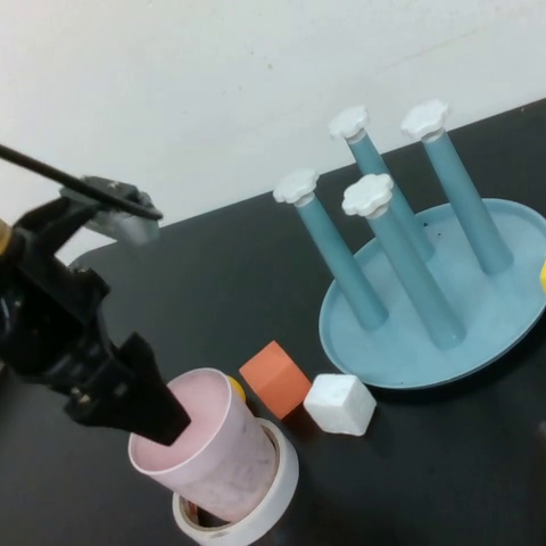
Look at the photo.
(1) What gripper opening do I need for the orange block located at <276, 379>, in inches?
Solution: 1.7 in
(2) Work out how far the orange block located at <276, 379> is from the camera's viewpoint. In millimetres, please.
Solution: 429 mm
